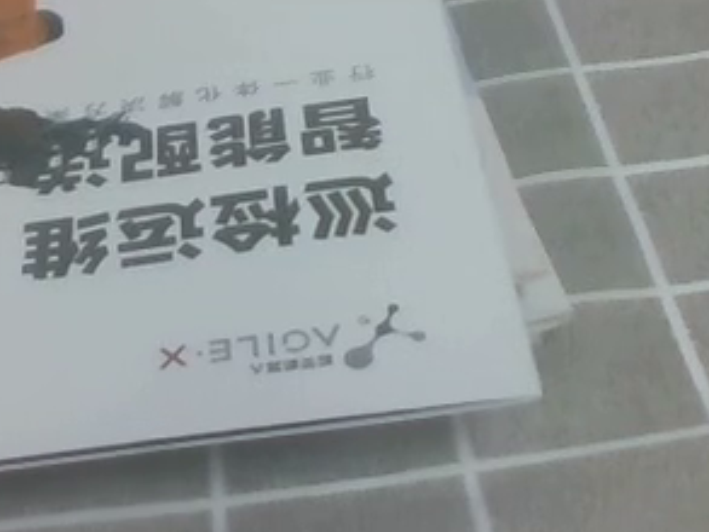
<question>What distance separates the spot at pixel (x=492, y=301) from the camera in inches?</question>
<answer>10.9 inches</answer>
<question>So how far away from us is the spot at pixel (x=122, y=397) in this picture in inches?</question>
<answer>10.6 inches</answer>
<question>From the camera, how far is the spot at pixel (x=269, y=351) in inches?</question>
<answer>10.7 inches</answer>
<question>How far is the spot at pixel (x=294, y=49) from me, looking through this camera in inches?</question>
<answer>13.4 inches</answer>
